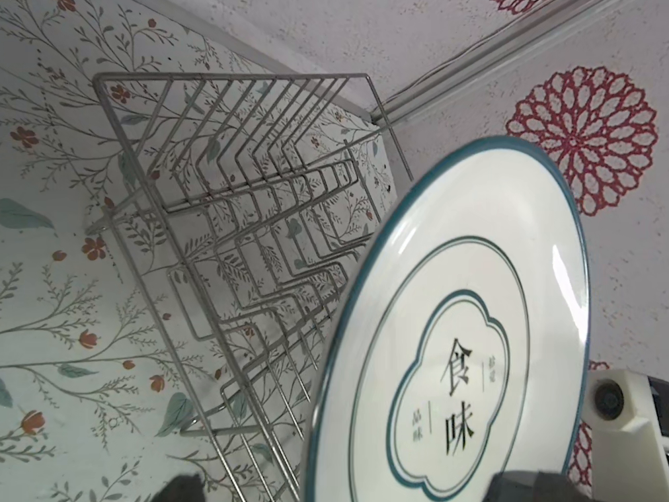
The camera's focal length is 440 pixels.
Would the fingertips move past the round white dark-rimmed plate seen at (447, 401) with the gripper advancing 10cm? (Y/N)
Answer: Y
Taking the round white dark-rimmed plate seen at (447, 401) as the fixed target, in which direction, right or left, must the dish rack seen at (244, 219) travel within the frame?
Answer: right
In the image, should the dish rack seen at (244, 219) move up or down to reach the round white dark-rimmed plate seen at (447, 401)?
Answer: down
